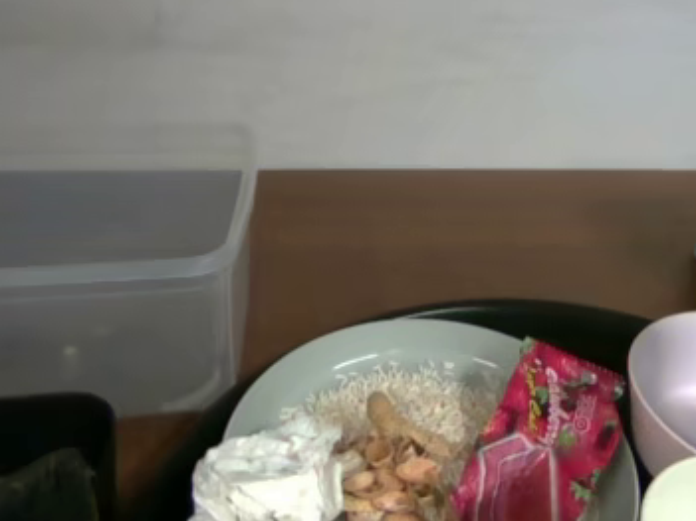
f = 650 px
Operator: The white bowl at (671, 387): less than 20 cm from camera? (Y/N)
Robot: N
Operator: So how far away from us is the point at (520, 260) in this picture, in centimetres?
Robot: 47.5 cm
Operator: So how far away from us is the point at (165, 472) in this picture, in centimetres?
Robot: 29.3 cm
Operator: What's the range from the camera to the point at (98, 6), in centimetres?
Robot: 55.6 cm
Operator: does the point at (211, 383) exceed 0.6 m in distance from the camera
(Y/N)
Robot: N
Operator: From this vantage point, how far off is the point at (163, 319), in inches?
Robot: 11.9 in
